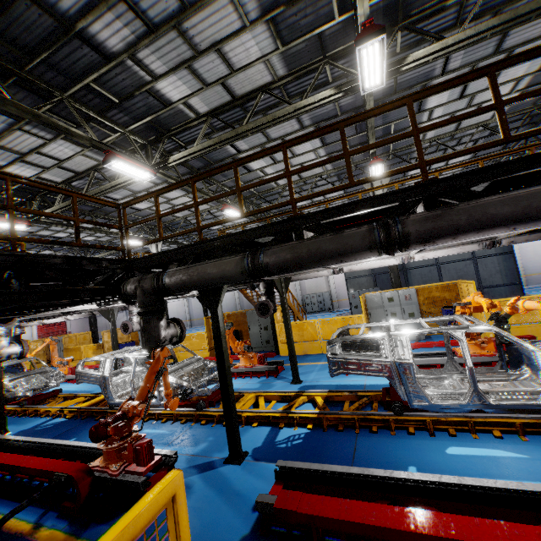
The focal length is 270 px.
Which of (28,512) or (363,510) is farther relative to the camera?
(28,512)

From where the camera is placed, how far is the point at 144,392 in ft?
17.5

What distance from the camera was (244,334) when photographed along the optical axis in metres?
15.7

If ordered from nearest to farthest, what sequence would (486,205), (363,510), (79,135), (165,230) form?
(363,510) → (486,205) → (79,135) → (165,230)

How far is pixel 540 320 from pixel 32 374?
19.1 m

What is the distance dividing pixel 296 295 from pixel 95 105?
2598 cm

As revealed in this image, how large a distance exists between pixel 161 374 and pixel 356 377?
5710mm

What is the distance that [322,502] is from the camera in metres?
2.97

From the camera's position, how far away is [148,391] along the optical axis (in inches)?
211

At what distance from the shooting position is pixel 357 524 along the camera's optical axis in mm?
2676

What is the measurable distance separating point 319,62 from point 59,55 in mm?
6457

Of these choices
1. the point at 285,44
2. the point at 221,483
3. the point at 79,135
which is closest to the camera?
the point at 221,483

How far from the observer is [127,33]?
238 inches

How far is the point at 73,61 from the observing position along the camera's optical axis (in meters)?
6.50

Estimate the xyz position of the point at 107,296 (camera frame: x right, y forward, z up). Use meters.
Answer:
(-3.26, 5.42, -0.52)

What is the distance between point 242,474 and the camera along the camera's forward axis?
4598 mm

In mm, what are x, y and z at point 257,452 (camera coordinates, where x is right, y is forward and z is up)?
(-251, 5172, -3483)

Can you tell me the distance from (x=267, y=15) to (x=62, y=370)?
17.6m

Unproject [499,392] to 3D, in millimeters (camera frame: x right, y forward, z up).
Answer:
(4306, 5094, -2300)

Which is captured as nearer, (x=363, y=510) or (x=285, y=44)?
(x=363, y=510)

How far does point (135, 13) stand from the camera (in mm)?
5605

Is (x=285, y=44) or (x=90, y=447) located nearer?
(x=90, y=447)

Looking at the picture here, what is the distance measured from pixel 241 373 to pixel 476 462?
24.6 feet
